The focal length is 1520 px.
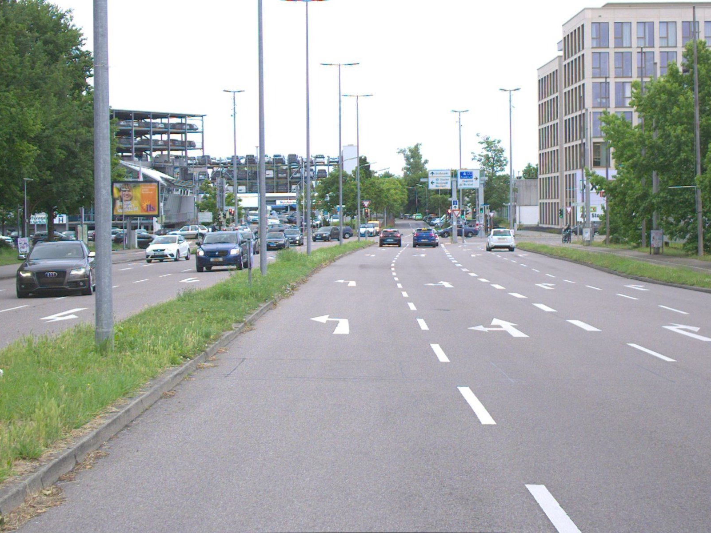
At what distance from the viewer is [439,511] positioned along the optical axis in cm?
866

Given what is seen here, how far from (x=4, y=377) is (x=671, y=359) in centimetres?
942

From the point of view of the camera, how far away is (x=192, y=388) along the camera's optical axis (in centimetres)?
1501

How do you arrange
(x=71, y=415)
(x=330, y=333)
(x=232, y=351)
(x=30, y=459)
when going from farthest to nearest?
(x=330, y=333)
(x=232, y=351)
(x=71, y=415)
(x=30, y=459)

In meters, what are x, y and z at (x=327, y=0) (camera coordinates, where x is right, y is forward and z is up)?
(-1.31, 70.54, 12.26)

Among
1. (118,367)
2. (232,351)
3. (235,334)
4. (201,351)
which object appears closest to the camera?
(118,367)

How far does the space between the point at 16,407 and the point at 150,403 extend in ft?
7.06

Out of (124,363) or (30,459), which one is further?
(124,363)

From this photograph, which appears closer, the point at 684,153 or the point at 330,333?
the point at 330,333

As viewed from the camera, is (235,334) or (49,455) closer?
(49,455)

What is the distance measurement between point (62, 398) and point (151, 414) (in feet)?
5.19

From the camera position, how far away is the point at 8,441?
9.43m

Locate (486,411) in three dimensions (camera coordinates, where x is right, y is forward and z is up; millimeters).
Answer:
(1152, 13403, -1274)

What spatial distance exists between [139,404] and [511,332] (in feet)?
40.7

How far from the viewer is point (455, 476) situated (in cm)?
990

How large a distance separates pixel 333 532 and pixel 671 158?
67258 millimetres

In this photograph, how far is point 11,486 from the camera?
8.51m

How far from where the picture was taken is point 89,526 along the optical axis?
7967 mm

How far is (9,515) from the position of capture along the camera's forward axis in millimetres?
7886

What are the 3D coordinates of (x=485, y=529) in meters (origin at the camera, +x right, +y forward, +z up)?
(0.70, 8.17, -1.40)

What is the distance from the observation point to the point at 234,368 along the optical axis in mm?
17145

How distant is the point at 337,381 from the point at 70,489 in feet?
22.7

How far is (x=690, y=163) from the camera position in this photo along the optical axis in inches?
2835
